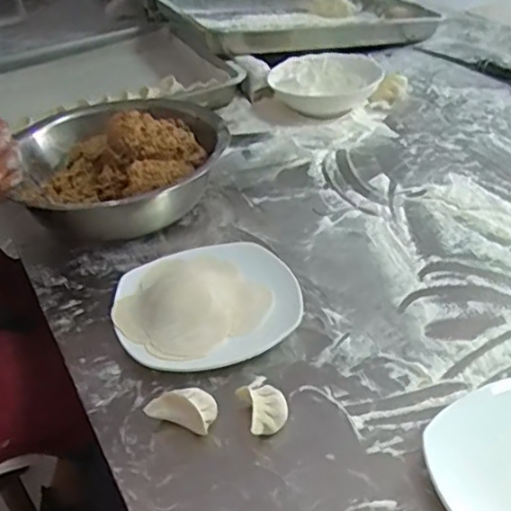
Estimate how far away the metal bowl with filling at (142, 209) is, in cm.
81.2
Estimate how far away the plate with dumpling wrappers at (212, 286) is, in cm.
64.3
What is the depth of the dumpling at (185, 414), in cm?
54.3
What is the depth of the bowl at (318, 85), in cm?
105.6
